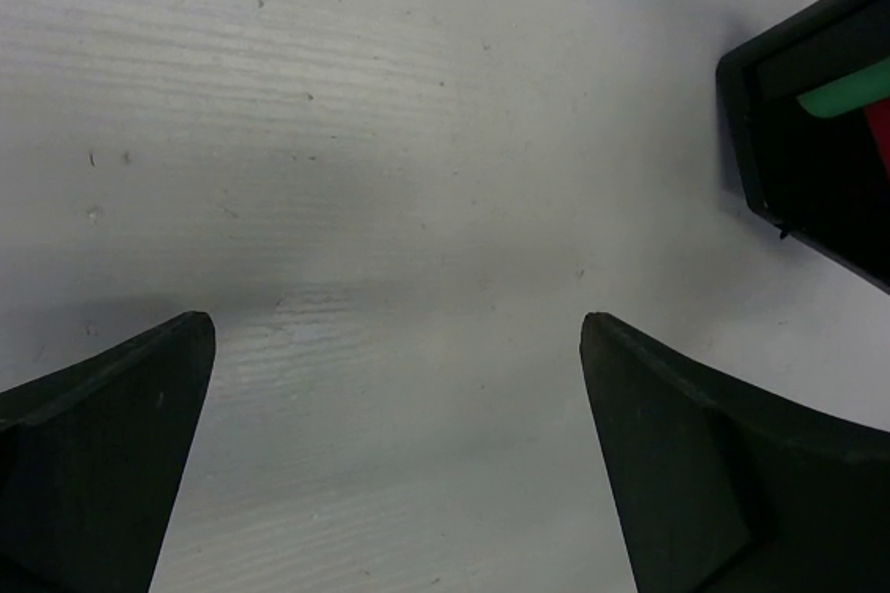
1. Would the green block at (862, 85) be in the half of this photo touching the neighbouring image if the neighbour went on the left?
No.
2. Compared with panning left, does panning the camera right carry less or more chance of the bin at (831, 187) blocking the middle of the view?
More.
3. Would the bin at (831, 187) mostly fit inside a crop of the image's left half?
No.
